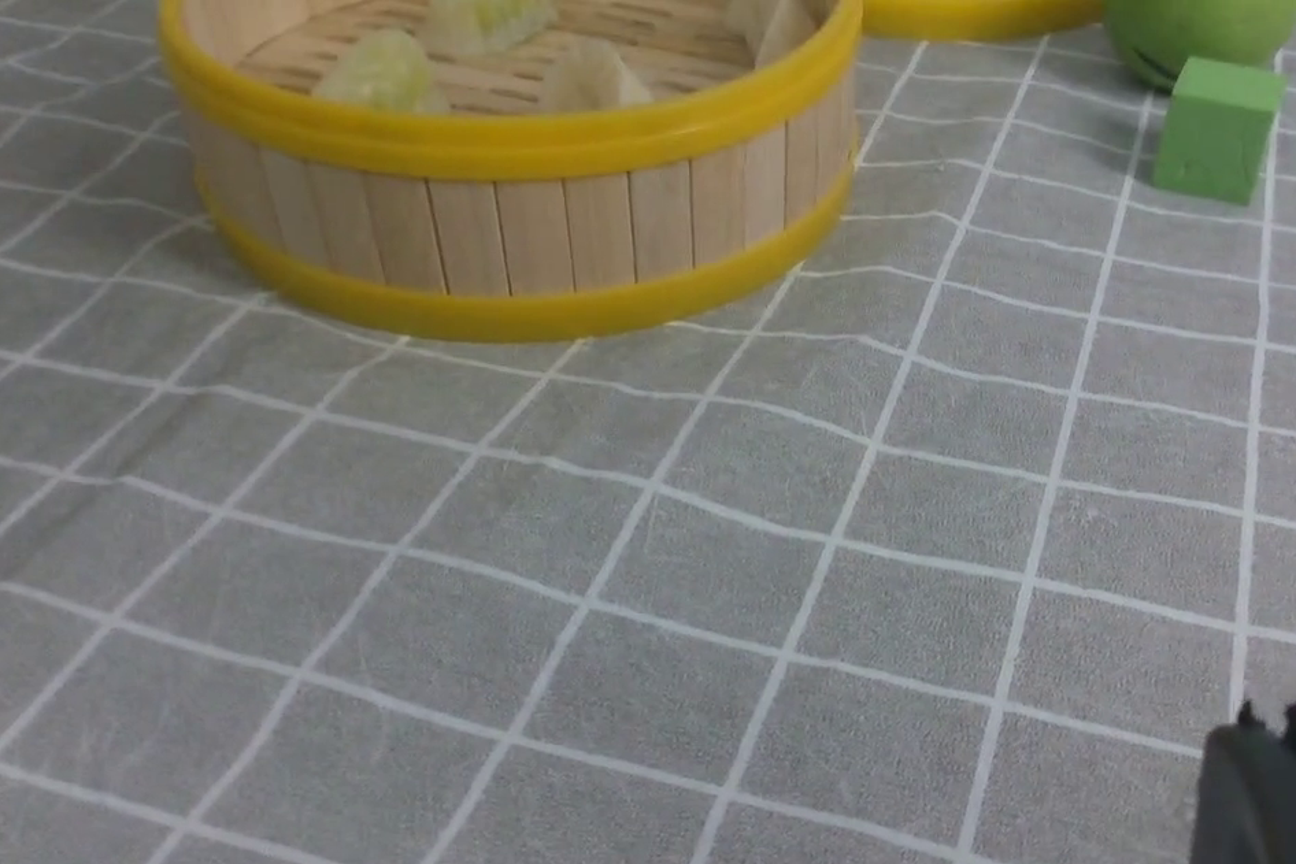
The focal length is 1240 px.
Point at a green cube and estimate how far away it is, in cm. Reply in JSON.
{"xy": [1228, 97], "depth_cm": 41.9}
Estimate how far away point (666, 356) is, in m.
0.361
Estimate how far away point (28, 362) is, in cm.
35.0
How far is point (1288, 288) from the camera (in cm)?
39.5
